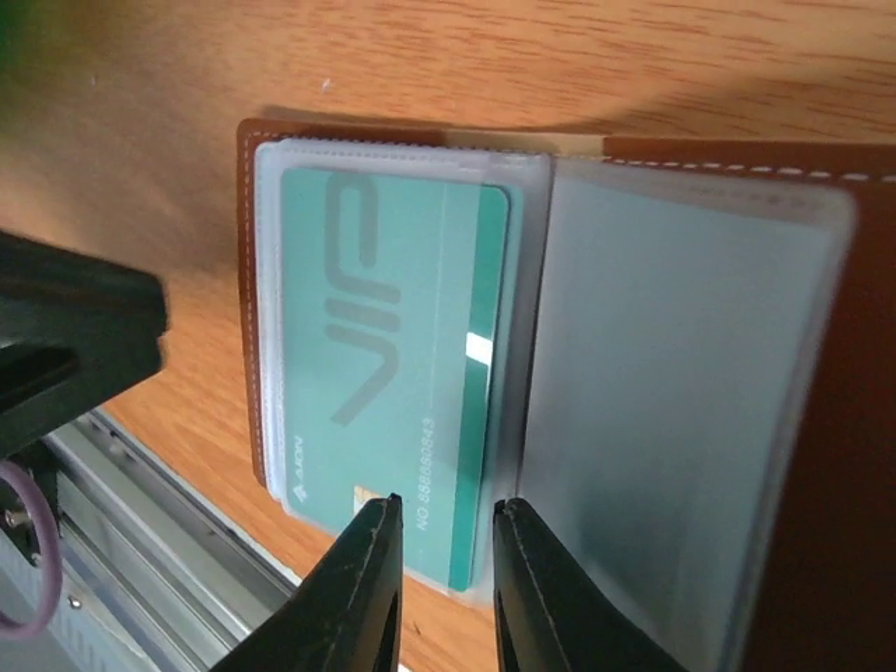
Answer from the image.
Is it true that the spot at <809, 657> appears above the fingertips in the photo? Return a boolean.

False.

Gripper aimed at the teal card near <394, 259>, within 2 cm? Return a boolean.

False

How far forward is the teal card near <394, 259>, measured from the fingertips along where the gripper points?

Looks like 30 mm.

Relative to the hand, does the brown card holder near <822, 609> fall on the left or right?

For the brown card holder near <822, 609>, it's right.

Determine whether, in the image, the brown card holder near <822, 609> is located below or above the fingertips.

In the image, the brown card holder near <822, 609> is below the fingertips.

